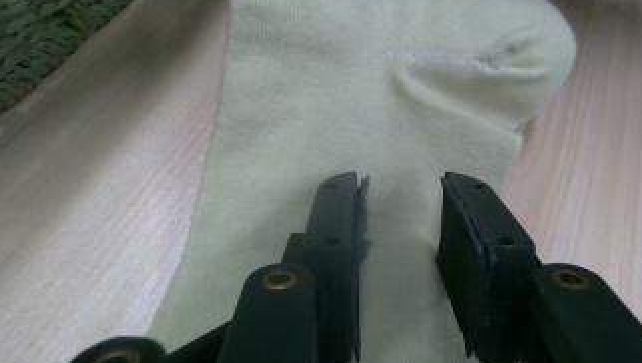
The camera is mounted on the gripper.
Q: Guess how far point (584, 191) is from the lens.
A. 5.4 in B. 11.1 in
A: A
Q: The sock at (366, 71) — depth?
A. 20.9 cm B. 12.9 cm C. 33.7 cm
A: B
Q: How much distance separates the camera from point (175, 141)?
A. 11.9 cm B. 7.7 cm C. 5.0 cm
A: A
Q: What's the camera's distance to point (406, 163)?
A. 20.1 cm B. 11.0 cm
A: B
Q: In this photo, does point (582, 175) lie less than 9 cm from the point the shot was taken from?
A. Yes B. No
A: B
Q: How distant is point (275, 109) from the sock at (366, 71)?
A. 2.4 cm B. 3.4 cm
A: B
